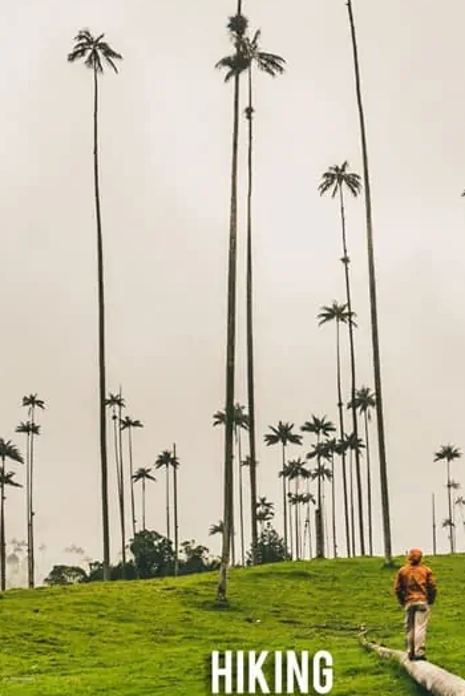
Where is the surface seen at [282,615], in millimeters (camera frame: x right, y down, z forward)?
(2274, 12095, 40628)

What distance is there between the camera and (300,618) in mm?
39427

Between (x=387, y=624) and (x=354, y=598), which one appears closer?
(x=387, y=624)

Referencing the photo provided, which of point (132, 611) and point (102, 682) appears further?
point (132, 611)

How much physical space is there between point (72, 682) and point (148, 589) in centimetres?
2788

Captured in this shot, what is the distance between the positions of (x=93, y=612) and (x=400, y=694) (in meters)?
28.4

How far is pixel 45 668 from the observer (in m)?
28.1

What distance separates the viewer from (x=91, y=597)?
47.7 metres

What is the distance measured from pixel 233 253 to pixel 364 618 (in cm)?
2095

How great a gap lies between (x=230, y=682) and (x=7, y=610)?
25.5m

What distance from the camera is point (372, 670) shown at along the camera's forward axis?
2055cm

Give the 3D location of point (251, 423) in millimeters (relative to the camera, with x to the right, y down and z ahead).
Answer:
(1480, 5659, 67398)

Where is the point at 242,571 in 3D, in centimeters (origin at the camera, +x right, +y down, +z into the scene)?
(66, 1422, 5716)

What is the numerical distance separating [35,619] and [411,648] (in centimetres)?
2529

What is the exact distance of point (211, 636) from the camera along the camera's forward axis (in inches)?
1371

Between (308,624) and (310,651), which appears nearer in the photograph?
(310,651)

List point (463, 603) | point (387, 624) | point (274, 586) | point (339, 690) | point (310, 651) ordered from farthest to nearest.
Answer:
point (274, 586) → point (463, 603) → point (387, 624) → point (310, 651) → point (339, 690)

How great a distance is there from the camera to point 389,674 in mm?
19326

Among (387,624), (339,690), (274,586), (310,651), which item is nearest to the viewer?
(339,690)

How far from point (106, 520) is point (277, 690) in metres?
45.0

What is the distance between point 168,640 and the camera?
34448mm

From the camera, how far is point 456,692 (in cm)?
1350

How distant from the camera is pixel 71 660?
98.4 feet
